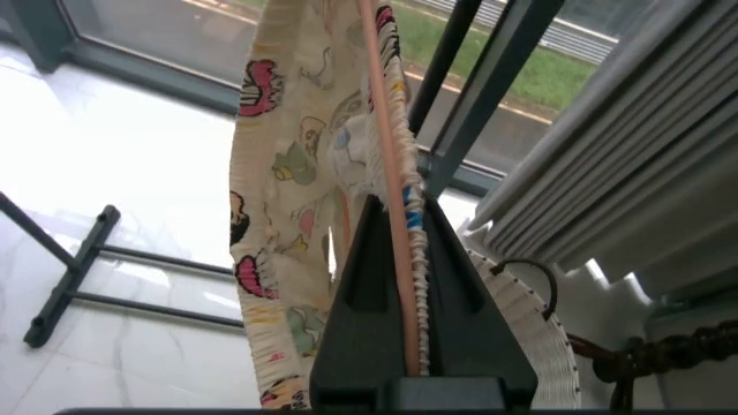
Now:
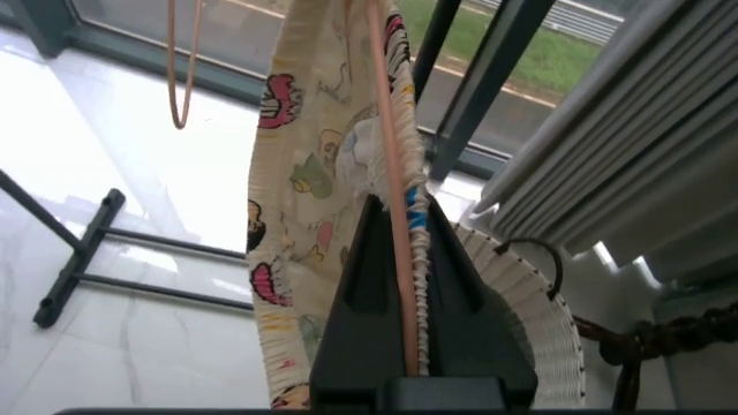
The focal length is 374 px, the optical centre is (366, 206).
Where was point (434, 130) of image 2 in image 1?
[429, 148]
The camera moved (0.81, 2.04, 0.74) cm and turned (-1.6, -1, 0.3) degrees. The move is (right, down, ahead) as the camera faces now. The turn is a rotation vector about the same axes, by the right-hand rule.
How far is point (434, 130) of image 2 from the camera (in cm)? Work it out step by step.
In image 1: (429, 148)
Lens distortion: small
Corrected for the turn = (429, 148) rotated by (1.6, 1, -0.3) degrees = (436, 137)
Shift in y = 137 - 130 = 7 px, too small to triangulate
Estimated depth: about 130.7 cm
